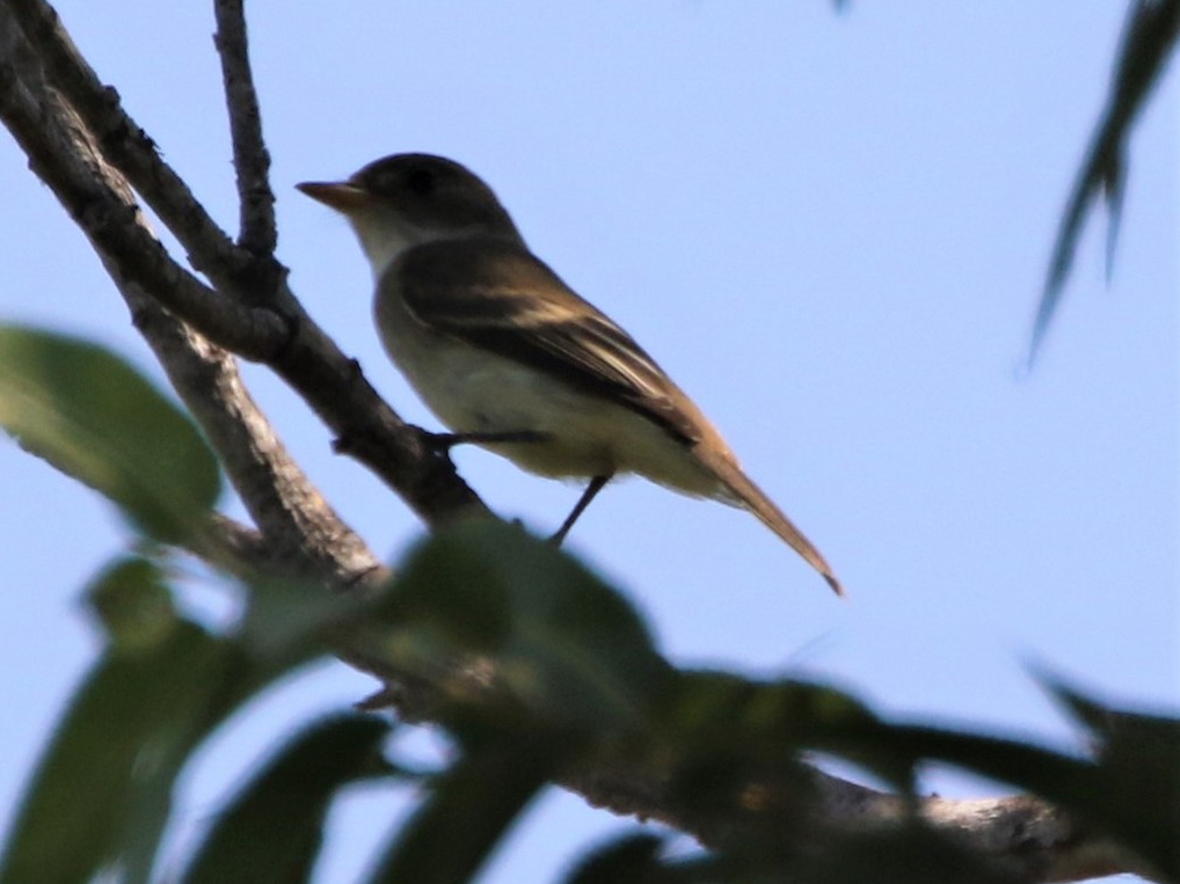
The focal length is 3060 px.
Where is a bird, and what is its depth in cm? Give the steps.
Location: (526, 348)
Edge pixels: (305, 181), (839, 594)
Span in the image = √((839 - 305)² + (594 - 181)²) = 675 px
Real span ≈ 13.3 cm
Distance = focal length · real span / span in the image = 3060 · 13.3 / 675 = 60.3 cm
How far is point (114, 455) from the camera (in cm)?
26.9
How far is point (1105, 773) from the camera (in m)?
0.270
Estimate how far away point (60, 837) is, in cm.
26.9
